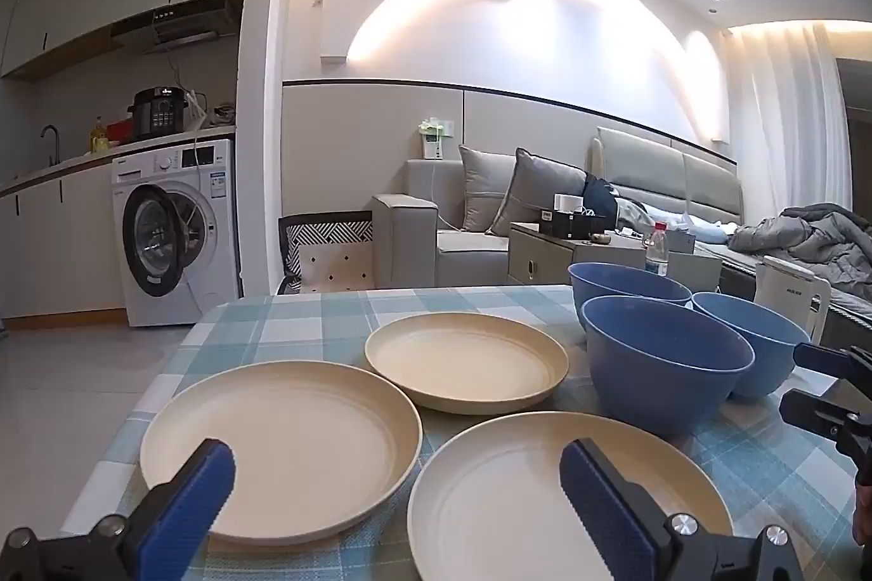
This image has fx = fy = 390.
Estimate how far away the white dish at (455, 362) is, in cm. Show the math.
Real size ~ 19.3 cm
Edge pixels: (370, 363), (569, 363)
Size in pixels = 569 - 370 = 199 px
Depth = focal length * real size / size in pixels = 390 * 19.3 / 199 = 37.8 cm
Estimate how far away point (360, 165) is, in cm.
203.6
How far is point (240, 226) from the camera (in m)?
1.57
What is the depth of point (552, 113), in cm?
205.4
